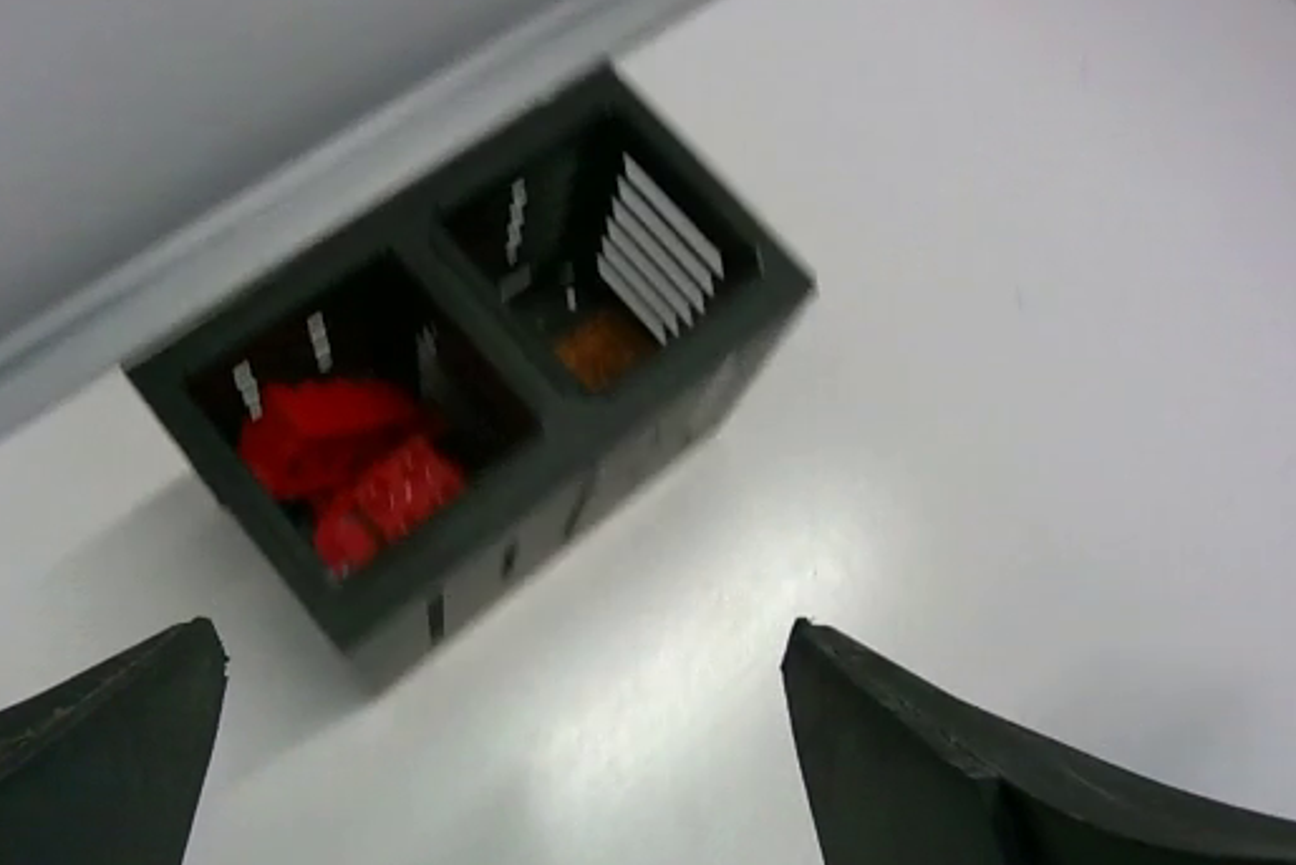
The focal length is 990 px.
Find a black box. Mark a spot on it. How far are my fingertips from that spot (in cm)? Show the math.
Where the fingertips would meet: at (499, 648), depth ≈ 14.9 cm
Black box: at (571, 253), depth ≈ 40.7 cm
Ahead = object depth − fingertip depth = 40.7 − 14.9 = 25.8 cm
Right of the fingertips ≈ 1.8 cm
Down from the fingertips ≈ -13.1 cm
Straight-line distance = √(ahead² + right² + down²) = √(25.8² + 1.8² + (-13.1)²) = 29.0 cm
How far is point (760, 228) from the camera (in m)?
0.320
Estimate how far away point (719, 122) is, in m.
0.487
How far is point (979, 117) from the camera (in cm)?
50.2
